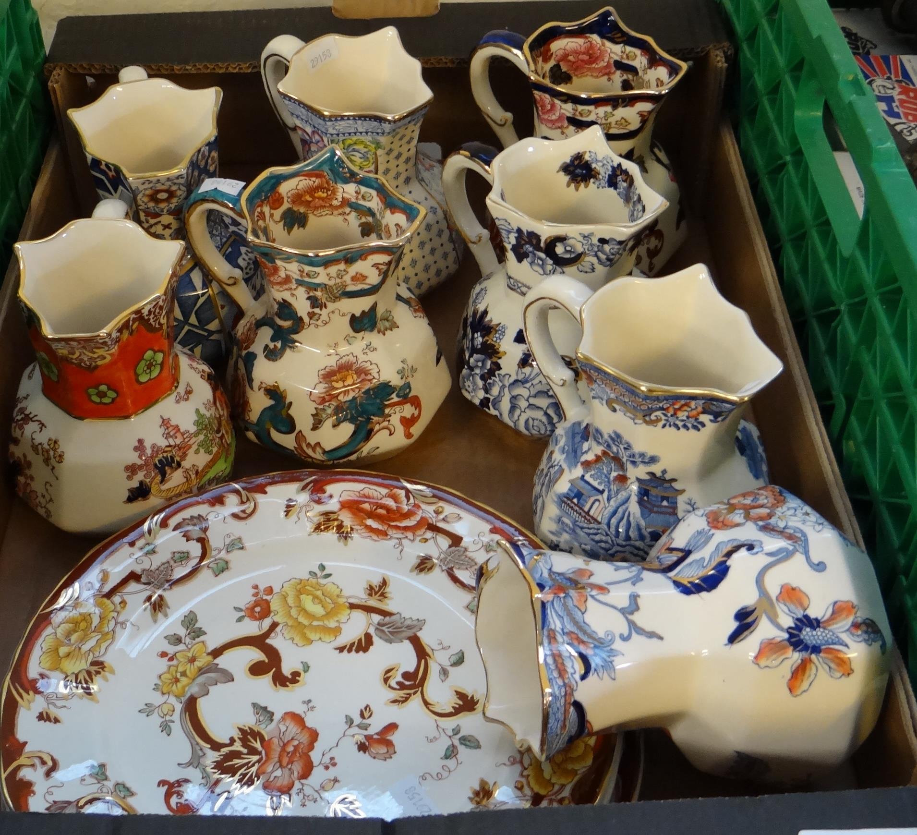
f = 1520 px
Compute the norm of the vector from the ceramic jug at pixel (695, 639) to the gilt rim on jug at pixel (150, 174). Give it in meters. Round it. Digits only. 0.33
Next: the ceramic jug at pixel (695, 639) or the gilt rim on jug at pixel (150, 174), which is closer to the camera? ceramic jug
How much is the distance from the spot at pixel (915, 638) to the spot at pixel (291, 689), in meters? Round it. Digits only. 0.27
Can you measure the spot at pixel (199, 556) to the spot at pixel (912, 279), in meters? Round it. Digits only. 0.34
At what distance from the camera does the spot at pixel (199, 556) appear, in meters? Round it. Digits only. 0.71
What depth would a depth sensor at the camera report for the spot at pixel (915, 638), in meters? Round it. Digits only. 0.60
